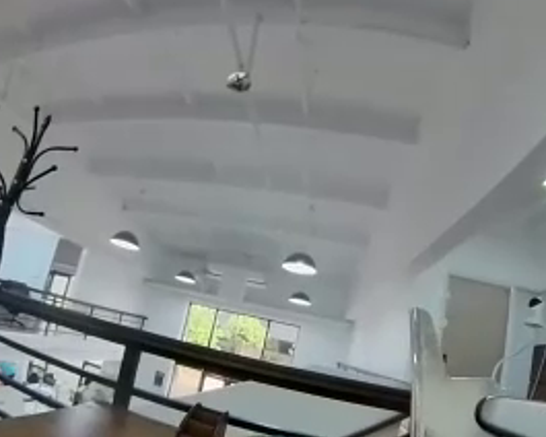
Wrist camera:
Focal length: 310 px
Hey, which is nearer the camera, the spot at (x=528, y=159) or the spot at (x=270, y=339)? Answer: I'd say the spot at (x=528, y=159).
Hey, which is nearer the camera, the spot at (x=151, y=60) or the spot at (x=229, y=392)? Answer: I'd say the spot at (x=229, y=392).
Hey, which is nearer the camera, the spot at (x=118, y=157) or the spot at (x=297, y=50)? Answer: I'd say the spot at (x=297, y=50).
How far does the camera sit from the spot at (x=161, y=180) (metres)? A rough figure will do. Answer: Its depth is about 5.4m.
